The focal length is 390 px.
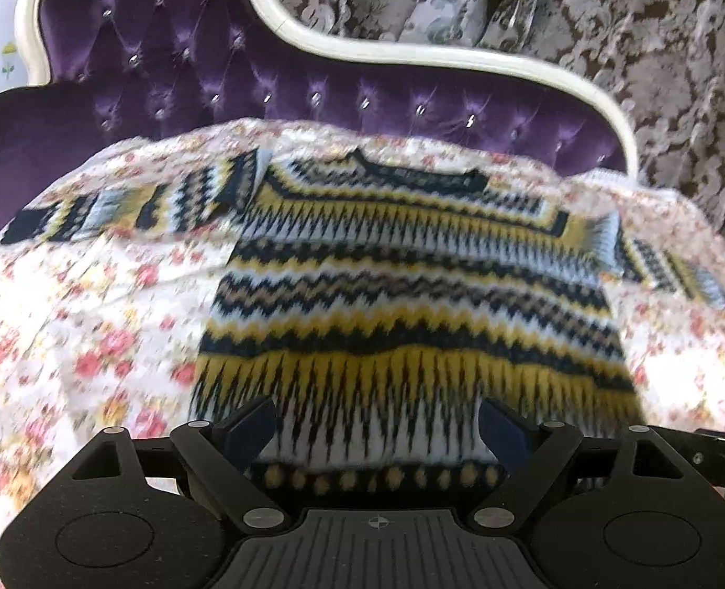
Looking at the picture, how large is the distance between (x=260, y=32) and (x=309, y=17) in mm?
92

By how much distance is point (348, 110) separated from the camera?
0.630 metres

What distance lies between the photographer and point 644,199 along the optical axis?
0.605 m

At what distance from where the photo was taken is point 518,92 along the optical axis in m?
0.576

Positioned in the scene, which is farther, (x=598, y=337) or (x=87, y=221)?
(x=87, y=221)

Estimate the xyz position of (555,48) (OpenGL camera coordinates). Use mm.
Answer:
(343, 455, -542)

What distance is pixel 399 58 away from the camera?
585 mm

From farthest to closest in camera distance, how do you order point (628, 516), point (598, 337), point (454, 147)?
point (454, 147), point (598, 337), point (628, 516)

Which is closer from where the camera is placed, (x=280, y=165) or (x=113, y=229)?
(x=113, y=229)

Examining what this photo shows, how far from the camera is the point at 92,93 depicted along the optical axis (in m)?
0.477

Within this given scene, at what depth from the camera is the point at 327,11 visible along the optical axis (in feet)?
1.830

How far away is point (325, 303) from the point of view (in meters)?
0.283

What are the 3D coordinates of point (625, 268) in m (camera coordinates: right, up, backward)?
(0.319, 0.036, -0.397)

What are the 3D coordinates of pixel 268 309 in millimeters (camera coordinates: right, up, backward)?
(-69, -11, -282)

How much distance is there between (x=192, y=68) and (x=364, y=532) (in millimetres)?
722

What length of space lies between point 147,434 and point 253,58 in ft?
2.041

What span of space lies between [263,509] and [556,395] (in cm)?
24.1

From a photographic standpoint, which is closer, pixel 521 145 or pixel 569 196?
pixel 569 196

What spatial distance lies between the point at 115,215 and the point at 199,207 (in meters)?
0.096

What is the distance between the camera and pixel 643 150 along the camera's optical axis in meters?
0.619

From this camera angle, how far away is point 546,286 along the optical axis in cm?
34.3

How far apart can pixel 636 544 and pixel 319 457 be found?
182mm

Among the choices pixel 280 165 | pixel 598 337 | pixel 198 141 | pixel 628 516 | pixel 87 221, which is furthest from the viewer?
pixel 198 141
